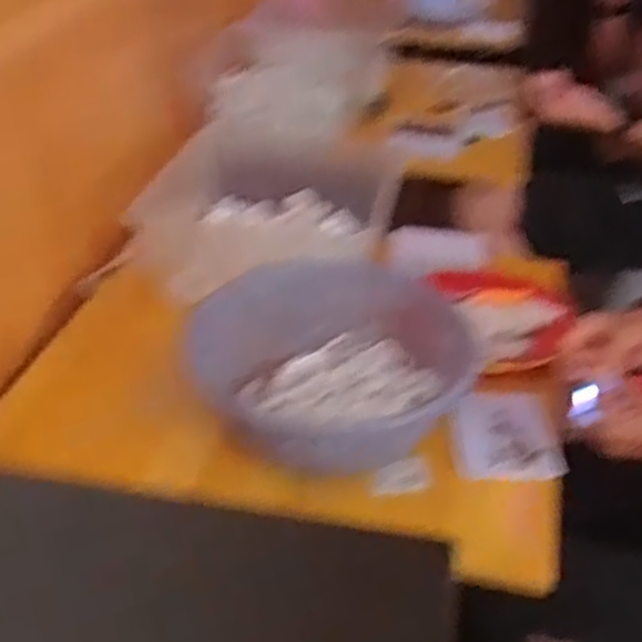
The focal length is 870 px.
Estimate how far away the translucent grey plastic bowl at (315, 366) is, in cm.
92.0
